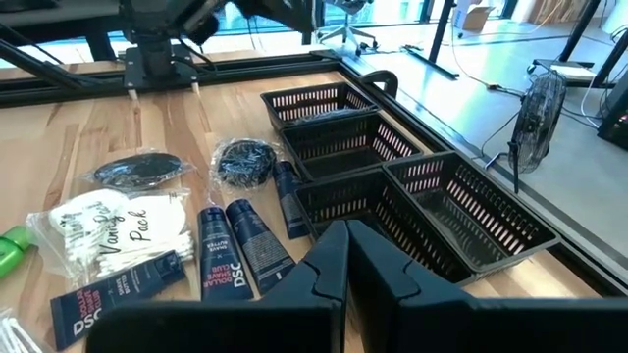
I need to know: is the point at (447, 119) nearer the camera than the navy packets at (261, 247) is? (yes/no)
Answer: no
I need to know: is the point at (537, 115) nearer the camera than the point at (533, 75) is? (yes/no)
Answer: yes
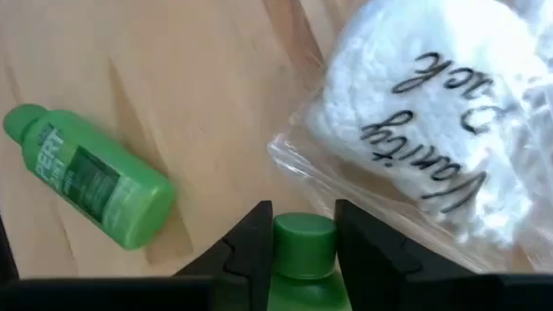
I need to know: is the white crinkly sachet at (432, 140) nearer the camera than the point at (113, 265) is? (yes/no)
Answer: yes
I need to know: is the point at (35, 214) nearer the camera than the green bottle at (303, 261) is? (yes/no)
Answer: no
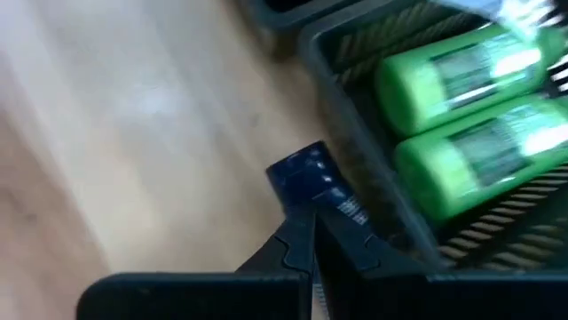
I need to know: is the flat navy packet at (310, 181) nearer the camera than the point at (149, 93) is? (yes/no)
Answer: yes
